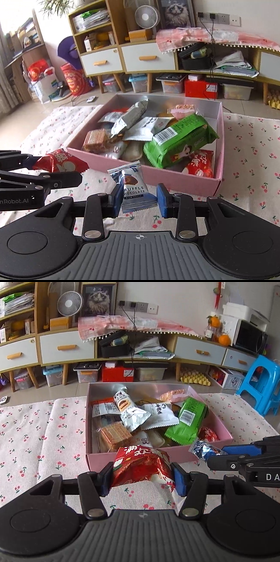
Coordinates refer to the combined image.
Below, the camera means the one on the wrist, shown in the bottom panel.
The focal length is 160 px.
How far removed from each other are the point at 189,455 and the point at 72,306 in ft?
3.565

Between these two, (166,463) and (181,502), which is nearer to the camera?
(166,463)

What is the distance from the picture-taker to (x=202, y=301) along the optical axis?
1.015m

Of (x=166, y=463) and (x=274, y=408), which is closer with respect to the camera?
(x=166, y=463)

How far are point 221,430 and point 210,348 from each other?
41.16 inches

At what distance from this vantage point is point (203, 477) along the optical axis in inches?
3.56

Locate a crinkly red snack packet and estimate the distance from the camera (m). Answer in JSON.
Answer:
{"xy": [142, 467], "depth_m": 0.122}

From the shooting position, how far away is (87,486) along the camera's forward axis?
3.16 inches

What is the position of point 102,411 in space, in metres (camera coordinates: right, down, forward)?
(-0.064, -0.017, 0.270)

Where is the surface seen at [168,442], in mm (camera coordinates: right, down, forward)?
(48, 34, 266)

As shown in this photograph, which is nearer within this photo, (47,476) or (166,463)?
(166,463)

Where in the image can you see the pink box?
[226, 442]

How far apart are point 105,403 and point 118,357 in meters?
0.786

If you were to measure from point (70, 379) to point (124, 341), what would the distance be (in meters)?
0.479

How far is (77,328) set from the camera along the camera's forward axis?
792 millimetres

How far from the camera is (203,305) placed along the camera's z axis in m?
1.034

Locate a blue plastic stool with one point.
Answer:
(265, 388)

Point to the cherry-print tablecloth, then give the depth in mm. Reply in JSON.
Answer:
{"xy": [25, 445], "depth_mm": 235}

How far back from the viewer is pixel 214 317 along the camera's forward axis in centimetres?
100.3

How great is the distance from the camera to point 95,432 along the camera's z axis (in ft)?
0.813

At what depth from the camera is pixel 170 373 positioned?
1.290 meters
